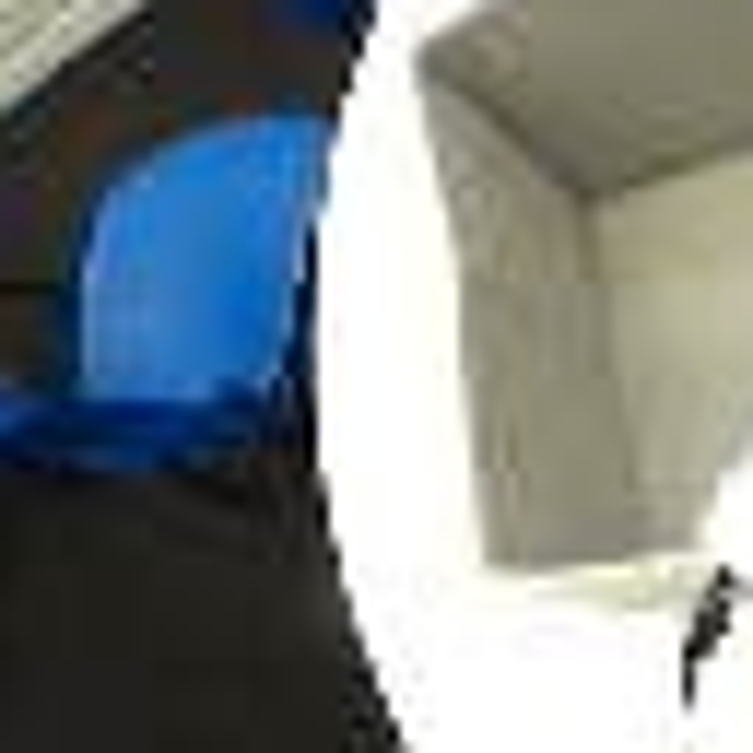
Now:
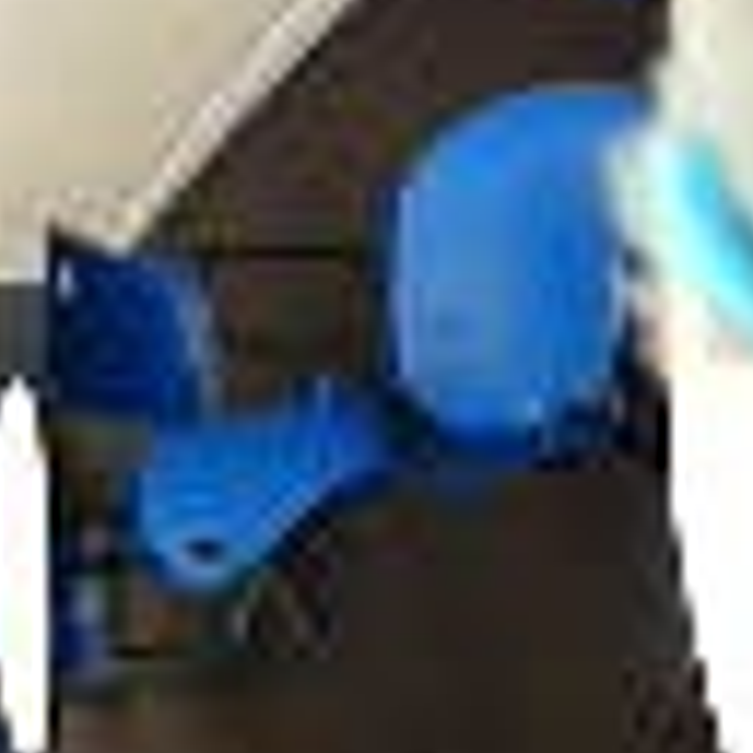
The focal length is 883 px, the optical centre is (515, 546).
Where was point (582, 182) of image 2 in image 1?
[265, 196]
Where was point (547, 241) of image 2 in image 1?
[228, 245]
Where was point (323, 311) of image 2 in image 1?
[5, 334]
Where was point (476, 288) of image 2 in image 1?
[159, 282]
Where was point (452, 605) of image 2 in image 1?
[118, 649]
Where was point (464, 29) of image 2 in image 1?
[181, 87]
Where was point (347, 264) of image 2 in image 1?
[29, 296]
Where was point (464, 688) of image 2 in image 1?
[128, 734]
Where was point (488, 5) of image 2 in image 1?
[206, 67]
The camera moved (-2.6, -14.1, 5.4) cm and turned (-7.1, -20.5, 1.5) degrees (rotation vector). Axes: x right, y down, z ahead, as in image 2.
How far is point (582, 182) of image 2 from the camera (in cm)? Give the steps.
Match in image 1: (265, 196)
Lens distortion: too large to triangulate
Depth by eye: about 101.8 cm
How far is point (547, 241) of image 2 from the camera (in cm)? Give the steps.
Match in image 1: (228, 245)
Lens distortion: too large to triangulate
Depth by eye: about 105.6 cm
